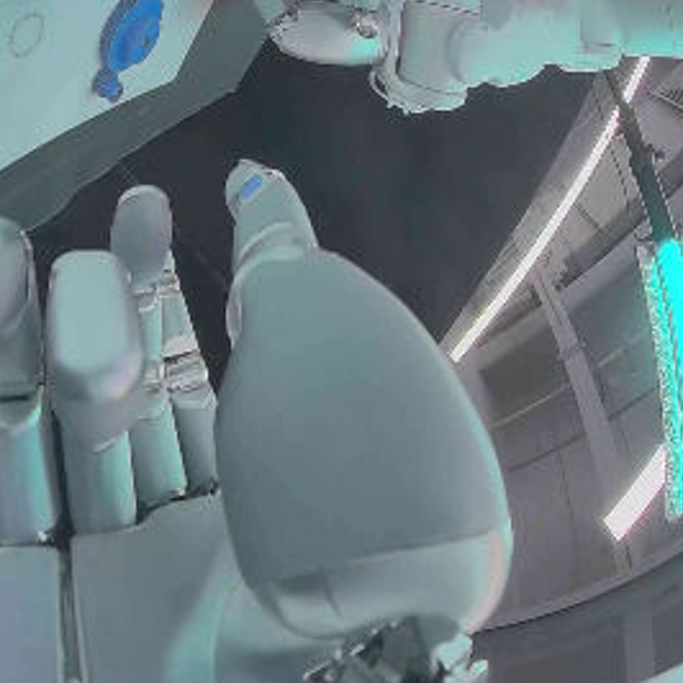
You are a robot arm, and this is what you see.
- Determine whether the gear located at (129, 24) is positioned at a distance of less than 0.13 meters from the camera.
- No
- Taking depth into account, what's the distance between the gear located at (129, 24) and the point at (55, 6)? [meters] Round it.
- About 0.07 meters.
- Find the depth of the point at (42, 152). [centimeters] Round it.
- It's about 19 centimeters away.
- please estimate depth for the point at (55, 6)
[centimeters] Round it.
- I'd estimate 11 centimeters.
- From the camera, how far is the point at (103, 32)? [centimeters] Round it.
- About 16 centimeters.
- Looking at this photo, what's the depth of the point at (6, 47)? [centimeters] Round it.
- It's about 9 centimeters away.
